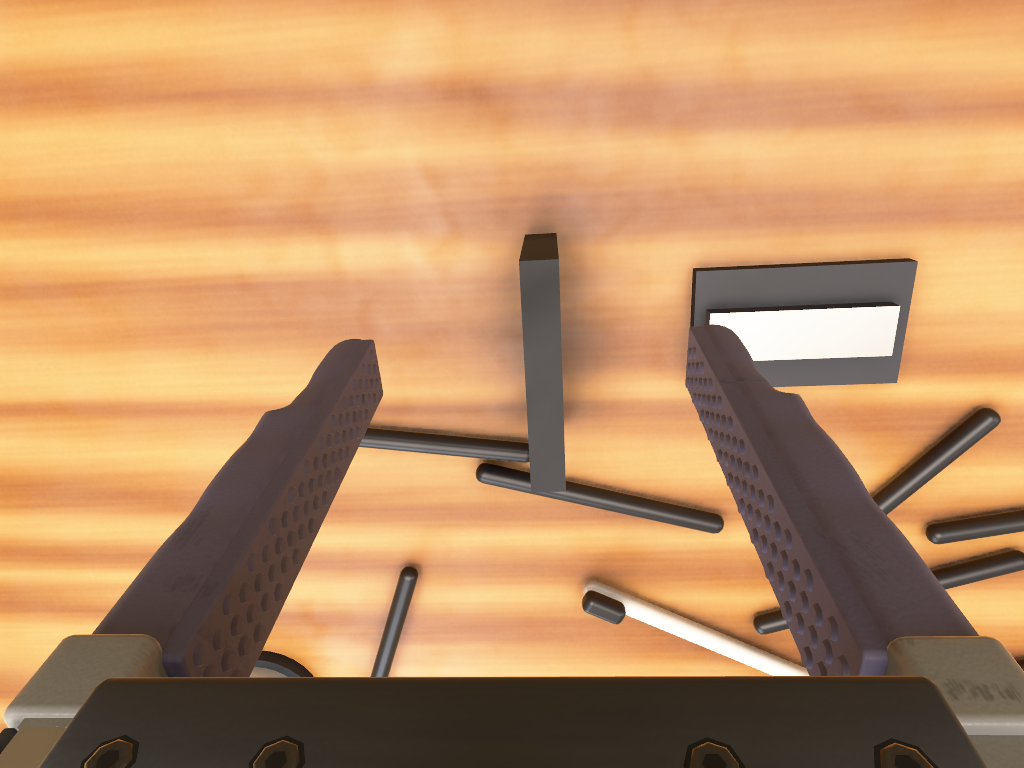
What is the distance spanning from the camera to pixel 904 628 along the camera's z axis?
7.4cm

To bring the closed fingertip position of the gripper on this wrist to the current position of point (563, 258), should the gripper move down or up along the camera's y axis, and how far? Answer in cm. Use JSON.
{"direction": "up", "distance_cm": 5.5}

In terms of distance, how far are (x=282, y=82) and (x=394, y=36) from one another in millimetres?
55

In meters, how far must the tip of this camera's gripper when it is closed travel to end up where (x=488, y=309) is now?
0.15

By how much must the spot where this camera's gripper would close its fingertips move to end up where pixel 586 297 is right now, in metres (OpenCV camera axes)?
(0.032, -0.037, 0.146)

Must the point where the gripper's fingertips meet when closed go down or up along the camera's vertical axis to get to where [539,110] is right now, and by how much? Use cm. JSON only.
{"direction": "up", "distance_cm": 11.6}

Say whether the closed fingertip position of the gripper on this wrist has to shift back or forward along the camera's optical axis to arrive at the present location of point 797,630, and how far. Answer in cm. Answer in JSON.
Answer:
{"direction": "back", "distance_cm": 7.7}

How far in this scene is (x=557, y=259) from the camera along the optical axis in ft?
0.78

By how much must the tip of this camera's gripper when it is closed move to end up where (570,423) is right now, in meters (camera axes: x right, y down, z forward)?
(0.026, 0.027, 0.171)

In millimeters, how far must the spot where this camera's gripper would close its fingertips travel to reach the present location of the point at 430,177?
163

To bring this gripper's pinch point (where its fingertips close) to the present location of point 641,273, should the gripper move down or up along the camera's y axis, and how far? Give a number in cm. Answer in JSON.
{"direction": "up", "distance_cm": 4.8}

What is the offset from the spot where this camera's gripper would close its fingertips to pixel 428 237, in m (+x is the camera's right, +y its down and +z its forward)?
(-0.045, -0.065, 0.139)

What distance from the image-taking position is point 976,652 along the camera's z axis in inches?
2.75

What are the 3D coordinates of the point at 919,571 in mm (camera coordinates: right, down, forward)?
(53, 24, 83)

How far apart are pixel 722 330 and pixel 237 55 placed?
253 mm

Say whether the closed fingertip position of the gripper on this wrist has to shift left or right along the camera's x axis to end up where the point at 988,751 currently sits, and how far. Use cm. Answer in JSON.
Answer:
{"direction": "right", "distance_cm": 4.2}

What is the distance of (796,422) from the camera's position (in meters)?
0.12

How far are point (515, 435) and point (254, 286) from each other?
154 mm

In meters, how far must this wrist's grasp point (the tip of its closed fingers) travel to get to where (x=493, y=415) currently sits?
0.17

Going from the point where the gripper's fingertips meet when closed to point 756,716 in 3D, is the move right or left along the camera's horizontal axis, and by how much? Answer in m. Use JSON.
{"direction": "right", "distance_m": 0.017}
